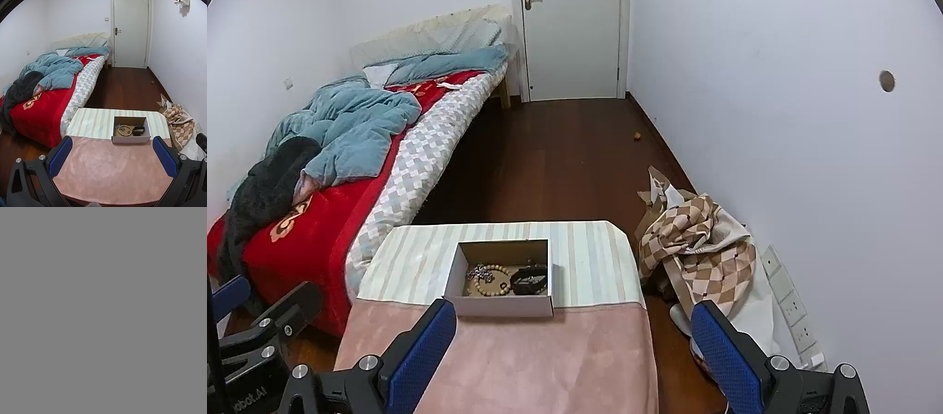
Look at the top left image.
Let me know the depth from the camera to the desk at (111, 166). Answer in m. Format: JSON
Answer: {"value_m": 0.36}
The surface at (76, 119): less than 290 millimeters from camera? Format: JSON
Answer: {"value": false}
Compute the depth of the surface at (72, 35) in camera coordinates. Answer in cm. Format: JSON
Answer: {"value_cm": 189}
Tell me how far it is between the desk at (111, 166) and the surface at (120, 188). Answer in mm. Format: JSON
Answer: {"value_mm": 108}
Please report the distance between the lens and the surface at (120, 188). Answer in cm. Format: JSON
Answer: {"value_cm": 28}
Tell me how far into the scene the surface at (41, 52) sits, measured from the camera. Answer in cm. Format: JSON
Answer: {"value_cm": 191}
